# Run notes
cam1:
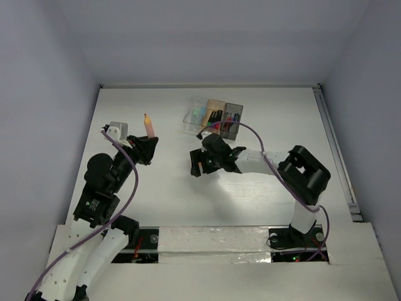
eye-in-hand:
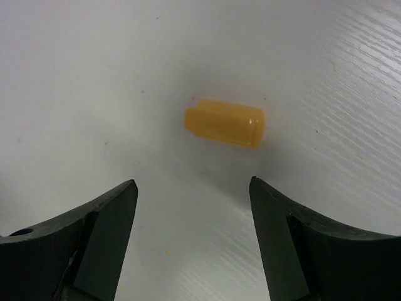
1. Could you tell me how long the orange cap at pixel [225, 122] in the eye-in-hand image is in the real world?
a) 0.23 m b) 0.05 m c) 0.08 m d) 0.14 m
b) 0.05 m
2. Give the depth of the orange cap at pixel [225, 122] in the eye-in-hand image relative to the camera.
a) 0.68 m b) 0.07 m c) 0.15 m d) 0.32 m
c) 0.15 m
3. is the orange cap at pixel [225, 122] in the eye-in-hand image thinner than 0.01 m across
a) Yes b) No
b) No
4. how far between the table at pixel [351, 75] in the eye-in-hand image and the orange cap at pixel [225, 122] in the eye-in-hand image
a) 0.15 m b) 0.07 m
b) 0.07 m
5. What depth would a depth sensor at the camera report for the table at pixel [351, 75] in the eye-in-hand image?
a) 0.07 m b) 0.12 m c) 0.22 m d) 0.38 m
b) 0.12 m
